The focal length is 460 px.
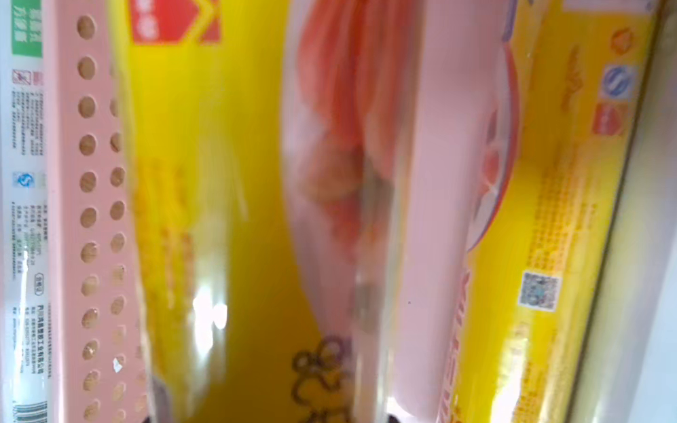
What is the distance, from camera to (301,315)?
0.058 metres

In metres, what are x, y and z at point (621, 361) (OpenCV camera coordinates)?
(0.078, 0.039, 0.142)

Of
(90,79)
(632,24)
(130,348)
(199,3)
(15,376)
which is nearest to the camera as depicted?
(199,3)

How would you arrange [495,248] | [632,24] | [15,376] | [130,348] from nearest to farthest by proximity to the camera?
[632,24]
[495,248]
[130,348]
[15,376]

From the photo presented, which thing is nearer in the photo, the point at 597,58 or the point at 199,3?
the point at 199,3

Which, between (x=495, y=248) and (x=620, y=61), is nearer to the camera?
(x=620, y=61)

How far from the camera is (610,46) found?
0.131 metres

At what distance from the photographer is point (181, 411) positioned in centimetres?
6.2

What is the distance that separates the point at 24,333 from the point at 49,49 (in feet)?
0.601

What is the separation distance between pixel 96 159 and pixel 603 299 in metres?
0.193

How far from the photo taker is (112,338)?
21.4 cm

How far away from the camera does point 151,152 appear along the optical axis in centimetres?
5.2

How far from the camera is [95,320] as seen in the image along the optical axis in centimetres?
20.4

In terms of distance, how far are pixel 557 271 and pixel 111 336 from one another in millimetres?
193

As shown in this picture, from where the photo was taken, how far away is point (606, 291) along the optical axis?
0.483 feet

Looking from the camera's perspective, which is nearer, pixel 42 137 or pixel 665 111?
pixel 665 111

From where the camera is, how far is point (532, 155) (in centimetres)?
14.4

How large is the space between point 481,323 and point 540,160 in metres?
0.054

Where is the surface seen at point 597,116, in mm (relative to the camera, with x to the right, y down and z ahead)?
(71, -25, 136)

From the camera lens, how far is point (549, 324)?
152mm

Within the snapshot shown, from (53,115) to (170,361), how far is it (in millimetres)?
151

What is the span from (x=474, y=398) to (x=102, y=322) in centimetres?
16.3

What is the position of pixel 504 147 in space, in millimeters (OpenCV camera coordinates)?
(51, -19, 149)
